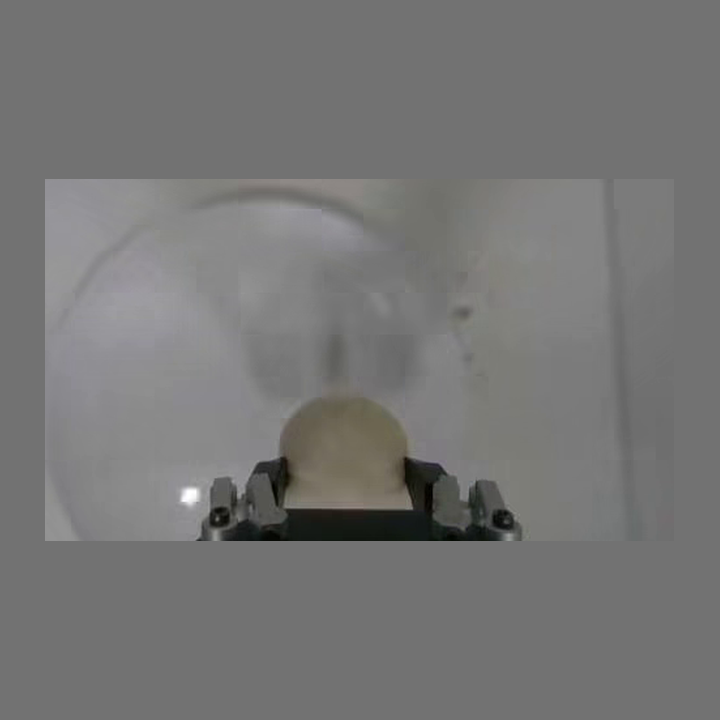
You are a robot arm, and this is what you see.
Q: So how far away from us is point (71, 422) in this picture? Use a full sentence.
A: Seen from the camera, point (71, 422) lies at a depth of 29.3 cm.
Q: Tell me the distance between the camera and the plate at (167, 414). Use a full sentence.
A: In camera coordinates, the plate at (167, 414) has a depth of 31.7 cm.
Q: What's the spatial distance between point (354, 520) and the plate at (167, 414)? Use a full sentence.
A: From point (354, 520) to the plate at (167, 414) it is 21.5 cm.
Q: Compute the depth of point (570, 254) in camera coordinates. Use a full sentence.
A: Seen from the camera, point (570, 254) lies at a depth of 42.6 cm.
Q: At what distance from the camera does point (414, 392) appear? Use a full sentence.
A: The camera is separated from point (414, 392) by 36.3 cm.
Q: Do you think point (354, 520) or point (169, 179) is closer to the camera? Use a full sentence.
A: Of point (354, 520) and point (169, 179), the shallower in depth is point (354, 520).
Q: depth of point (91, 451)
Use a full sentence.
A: From the viewpoint of this photo, point (91, 451) is 29.9 cm away.
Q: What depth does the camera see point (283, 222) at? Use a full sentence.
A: In camera coordinates, point (283, 222) has a depth of 33.4 cm.
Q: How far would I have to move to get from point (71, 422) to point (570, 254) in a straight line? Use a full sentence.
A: A straight line from point (71, 422) to point (570, 254) would be 45.0 cm long.
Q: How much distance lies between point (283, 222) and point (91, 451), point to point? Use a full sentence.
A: A string stretched from point (283, 222) to point (91, 451) would measure 22.3 cm.
